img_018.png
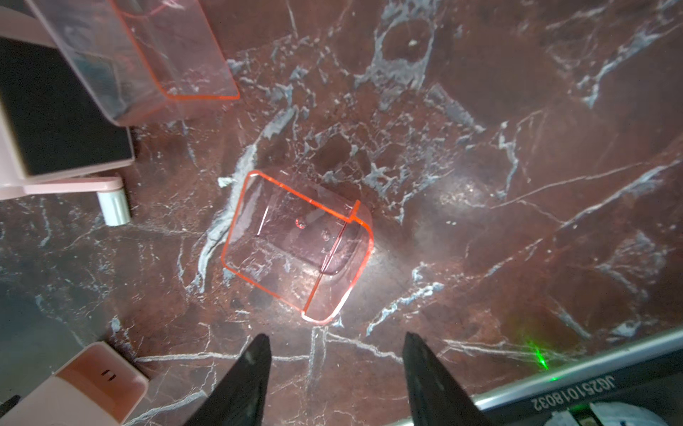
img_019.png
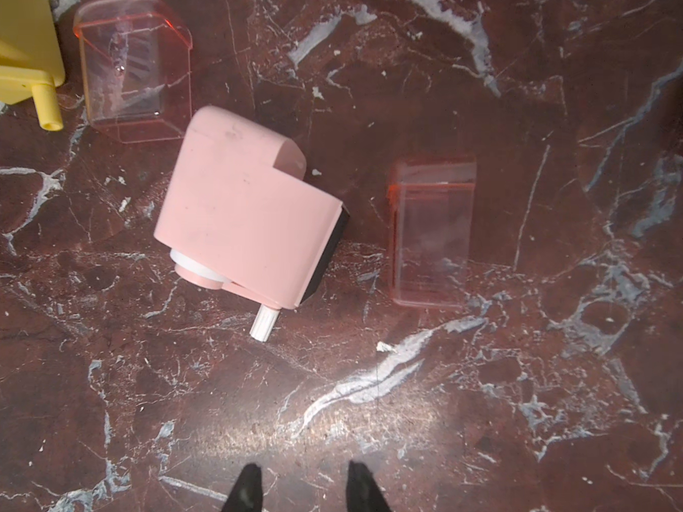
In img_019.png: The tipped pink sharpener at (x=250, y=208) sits 0.100 m from the gripper's fingertips.
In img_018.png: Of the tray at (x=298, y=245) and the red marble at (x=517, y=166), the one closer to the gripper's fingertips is the tray.
